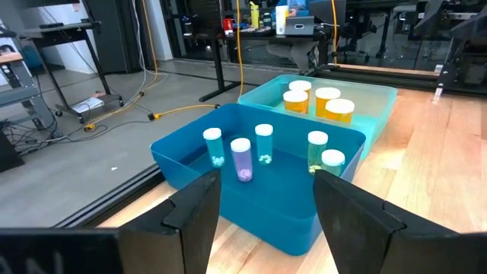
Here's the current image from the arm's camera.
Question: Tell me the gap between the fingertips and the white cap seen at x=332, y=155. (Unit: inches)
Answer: 8.5 inches

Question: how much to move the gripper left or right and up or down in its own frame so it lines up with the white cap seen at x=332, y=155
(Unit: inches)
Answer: Right by 3.7 inches and down by 2.6 inches

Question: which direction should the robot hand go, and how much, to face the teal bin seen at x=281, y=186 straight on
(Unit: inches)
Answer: Right by 1.6 inches and down by 5.1 inches

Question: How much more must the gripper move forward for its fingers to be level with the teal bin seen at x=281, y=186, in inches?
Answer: 8.5 inches

